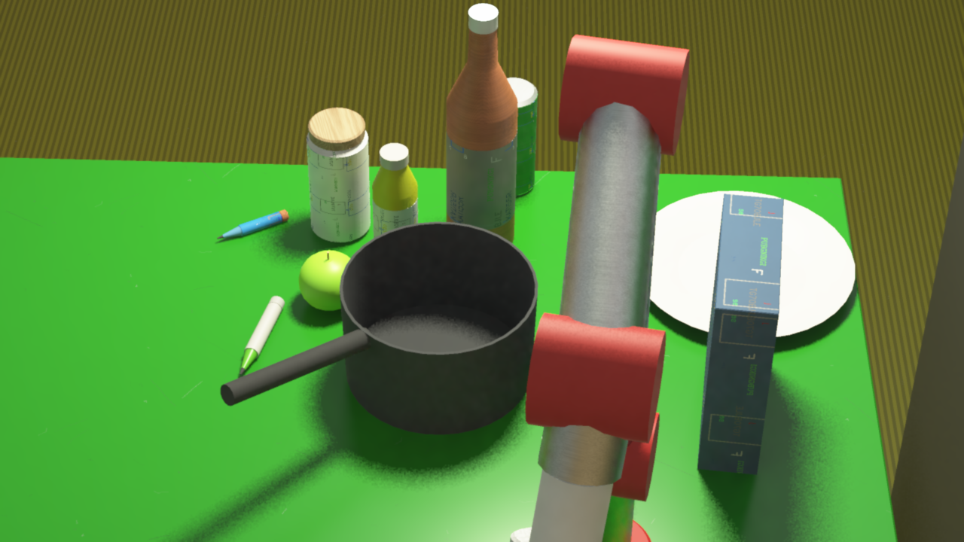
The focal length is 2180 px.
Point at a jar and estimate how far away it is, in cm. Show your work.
Location: (338, 175)
Edge pixels: (336, 107), (340, 242)
Apparent span = √((340 - 336)² + (242 - 107)²) = 135 px
Actual span ≈ 15.3 cm
Distance from the camera = focal length · actual span / apparent span = 2180 · 15.3 / 135 = 247.1 cm
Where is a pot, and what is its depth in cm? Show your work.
Location: (430, 312)
Edge pixels: (370, 412), (396, 228)
Apparent span = √((396 - 370)² + (412 - 228)²) = 186 px
Actual span ≈ 19.7 cm
Distance from the camera = focal length · actual span / apparent span = 2180 · 19.7 / 186 = 230.9 cm
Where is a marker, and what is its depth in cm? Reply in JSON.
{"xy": [262, 331], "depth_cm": 228.3}
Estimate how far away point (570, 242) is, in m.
1.58
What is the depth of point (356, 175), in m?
2.35
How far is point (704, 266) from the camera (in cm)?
238.4
